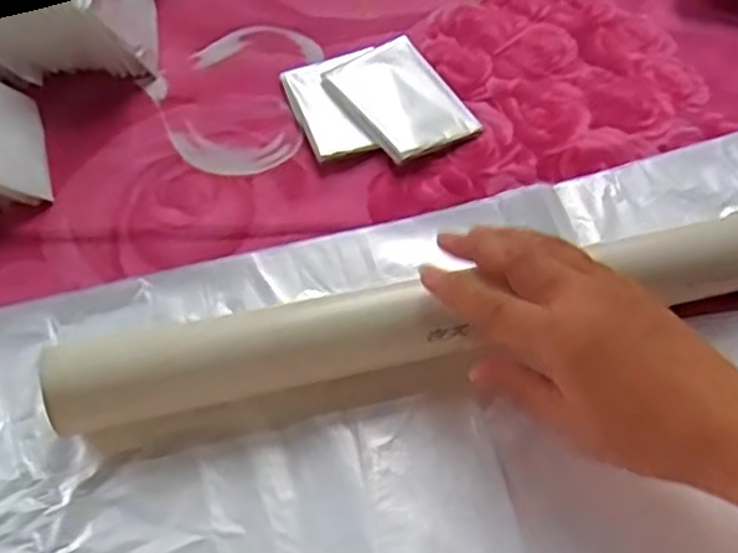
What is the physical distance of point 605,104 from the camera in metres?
0.46

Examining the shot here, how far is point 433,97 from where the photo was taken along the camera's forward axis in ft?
1.47

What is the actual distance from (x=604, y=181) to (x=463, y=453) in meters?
0.19

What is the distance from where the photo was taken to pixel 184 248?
40.3 centimetres

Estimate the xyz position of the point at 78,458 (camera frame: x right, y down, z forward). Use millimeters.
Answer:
(-129, 81, 334)

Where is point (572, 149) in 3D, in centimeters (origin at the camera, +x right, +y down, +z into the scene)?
(12.1, -7.5, 43.3)

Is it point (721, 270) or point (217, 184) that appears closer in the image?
point (721, 270)

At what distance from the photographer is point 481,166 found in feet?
1.41

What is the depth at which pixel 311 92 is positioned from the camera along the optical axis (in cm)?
45.3

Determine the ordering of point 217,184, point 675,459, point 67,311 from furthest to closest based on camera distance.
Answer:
1. point 217,184
2. point 67,311
3. point 675,459

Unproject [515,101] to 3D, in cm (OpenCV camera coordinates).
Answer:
(9.2, -11.0, 45.9)

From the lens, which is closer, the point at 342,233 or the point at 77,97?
the point at 342,233

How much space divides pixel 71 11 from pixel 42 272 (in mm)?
151

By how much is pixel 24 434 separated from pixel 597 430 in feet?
0.82

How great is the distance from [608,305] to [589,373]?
0.094ft

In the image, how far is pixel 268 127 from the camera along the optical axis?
1.473ft

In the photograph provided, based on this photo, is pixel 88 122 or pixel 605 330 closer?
pixel 605 330

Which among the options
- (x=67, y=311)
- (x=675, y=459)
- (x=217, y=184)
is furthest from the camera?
(x=217, y=184)

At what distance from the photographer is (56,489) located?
0.33 m

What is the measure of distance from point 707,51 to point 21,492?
476 millimetres

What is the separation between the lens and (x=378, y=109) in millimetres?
440

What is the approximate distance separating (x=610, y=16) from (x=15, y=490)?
0.46m

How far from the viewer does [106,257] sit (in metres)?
0.40
